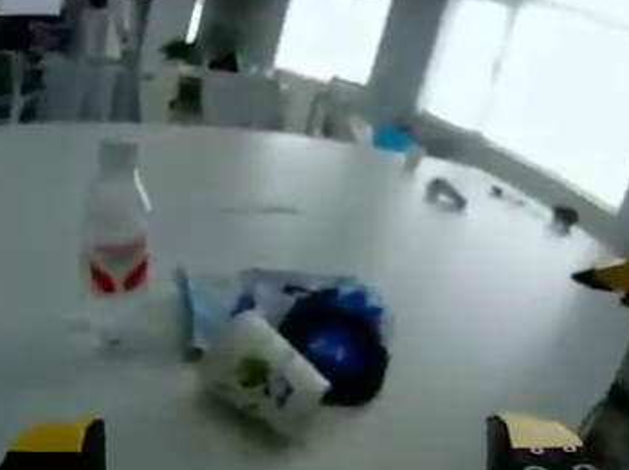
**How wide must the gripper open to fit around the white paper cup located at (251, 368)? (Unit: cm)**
8.4

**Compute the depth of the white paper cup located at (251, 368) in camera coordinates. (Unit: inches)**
10.1

